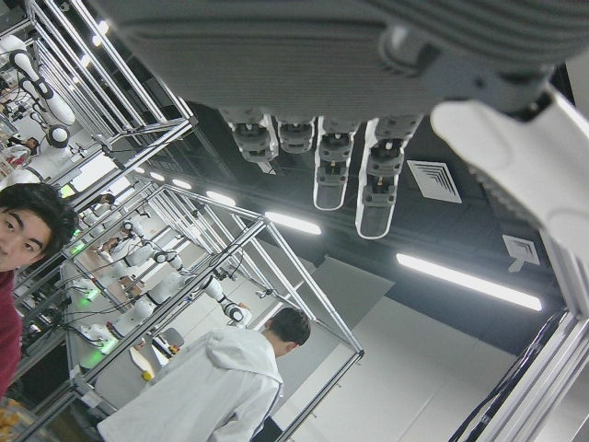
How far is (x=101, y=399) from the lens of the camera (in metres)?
1.935

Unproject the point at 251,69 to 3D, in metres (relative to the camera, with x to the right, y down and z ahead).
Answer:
(-0.010, -0.035, 0.098)

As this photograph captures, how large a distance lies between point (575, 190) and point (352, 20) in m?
0.068

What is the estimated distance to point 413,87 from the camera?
9.8 centimetres

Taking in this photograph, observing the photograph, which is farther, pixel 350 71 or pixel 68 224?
pixel 68 224

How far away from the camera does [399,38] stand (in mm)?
83

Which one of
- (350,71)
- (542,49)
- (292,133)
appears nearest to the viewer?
(542,49)

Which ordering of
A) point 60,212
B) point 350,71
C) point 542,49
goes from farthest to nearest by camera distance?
point 60,212
point 350,71
point 542,49

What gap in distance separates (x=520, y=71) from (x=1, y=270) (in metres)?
1.310

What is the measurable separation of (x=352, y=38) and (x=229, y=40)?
0.082ft

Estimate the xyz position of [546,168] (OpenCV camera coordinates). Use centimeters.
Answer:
(5.9, -1.2, 10.0)

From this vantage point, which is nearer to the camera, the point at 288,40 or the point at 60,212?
the point at 288,40

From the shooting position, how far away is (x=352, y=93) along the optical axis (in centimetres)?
10.4

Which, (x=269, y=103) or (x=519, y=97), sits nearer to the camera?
(x=519, y=97)

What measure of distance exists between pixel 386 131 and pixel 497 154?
0.271ft

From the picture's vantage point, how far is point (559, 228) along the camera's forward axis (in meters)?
0.113

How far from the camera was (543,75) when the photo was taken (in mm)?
81

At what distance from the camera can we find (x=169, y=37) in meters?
0.088

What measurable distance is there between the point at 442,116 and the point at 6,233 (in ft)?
4.033

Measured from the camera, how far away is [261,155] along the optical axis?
21.9cm

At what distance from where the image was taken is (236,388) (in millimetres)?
1860

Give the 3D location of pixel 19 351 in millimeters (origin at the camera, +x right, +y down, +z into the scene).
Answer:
(-756, 361, 1159)

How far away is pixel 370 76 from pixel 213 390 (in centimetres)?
193.5
